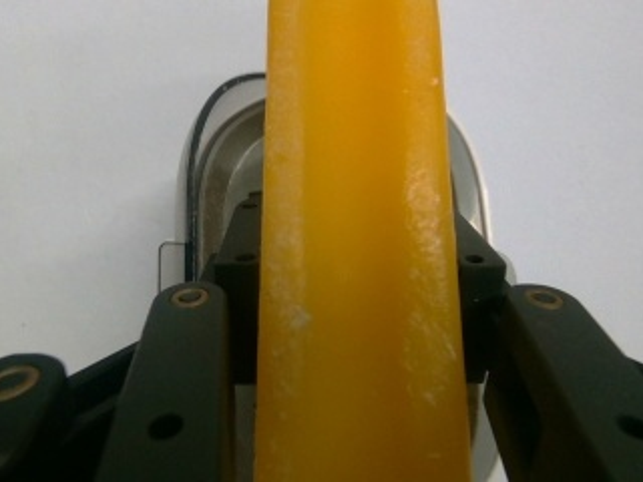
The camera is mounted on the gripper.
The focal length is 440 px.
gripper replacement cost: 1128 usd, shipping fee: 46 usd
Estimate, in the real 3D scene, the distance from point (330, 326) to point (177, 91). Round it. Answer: roughly 14 cm
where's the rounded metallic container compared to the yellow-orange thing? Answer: the container is underneath the yellow-orange thing, which covers its middle.
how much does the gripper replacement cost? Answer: 1128 usd
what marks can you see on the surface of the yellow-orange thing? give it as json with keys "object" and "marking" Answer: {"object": "yellow-orange thing", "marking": "whitish scuffs and specks"}
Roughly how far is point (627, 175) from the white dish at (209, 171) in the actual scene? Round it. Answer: Somewhere around 19 cm.
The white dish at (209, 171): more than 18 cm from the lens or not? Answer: no
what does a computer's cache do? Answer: it keeps often-used data close at hand so it can be reached faster.
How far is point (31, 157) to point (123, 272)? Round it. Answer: Around 5 cm, point to point.
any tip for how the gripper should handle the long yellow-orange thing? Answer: keep a steady, gentle grip on it so it doesn't slip or get more scuffed.
